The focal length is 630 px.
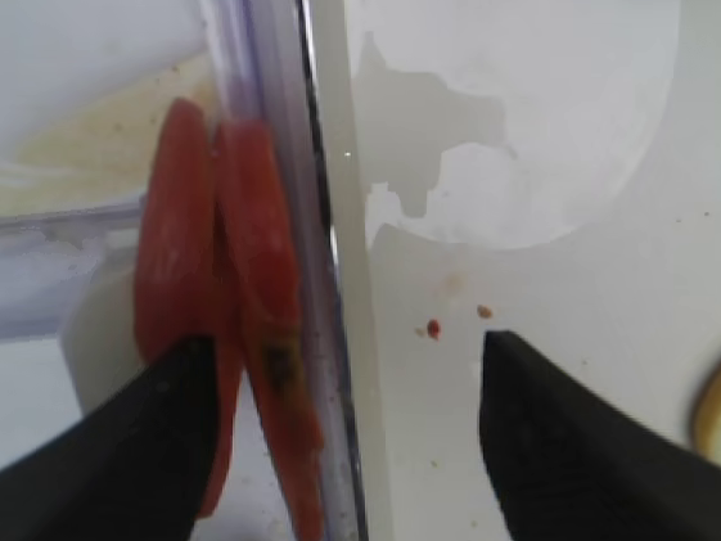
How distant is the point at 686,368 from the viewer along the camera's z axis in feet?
0.637

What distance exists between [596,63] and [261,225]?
0.096 meters

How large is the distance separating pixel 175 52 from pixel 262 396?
0.083 meters

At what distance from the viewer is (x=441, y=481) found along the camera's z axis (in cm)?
20.9

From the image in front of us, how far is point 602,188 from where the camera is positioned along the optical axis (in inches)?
6.58

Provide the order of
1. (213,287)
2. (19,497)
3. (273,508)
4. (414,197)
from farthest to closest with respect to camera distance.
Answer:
(273,508), (414,197), (213,287), (19,497)

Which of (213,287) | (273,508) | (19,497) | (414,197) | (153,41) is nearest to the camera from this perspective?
(19,497)

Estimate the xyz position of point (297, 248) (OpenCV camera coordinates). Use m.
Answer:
(-0.017, -0.006, 0.169)

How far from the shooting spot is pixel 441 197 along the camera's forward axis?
0.166 m

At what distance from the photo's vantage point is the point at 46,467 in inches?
2.92

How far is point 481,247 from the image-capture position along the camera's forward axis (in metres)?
0.173

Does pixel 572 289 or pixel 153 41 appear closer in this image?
pixel 153 41

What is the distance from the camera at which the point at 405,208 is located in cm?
16.7

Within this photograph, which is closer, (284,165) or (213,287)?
(213,287)

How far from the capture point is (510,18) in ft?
0.481

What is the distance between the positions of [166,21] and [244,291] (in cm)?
7.1

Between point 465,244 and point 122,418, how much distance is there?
10.8cm

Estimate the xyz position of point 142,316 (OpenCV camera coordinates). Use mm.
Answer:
(-41, 9, 119)

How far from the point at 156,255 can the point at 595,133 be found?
11.2 centimetres

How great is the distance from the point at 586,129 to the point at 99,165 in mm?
123

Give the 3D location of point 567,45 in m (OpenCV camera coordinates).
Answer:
(0.050, -0.054, 0.150)

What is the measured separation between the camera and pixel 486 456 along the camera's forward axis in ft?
0.394
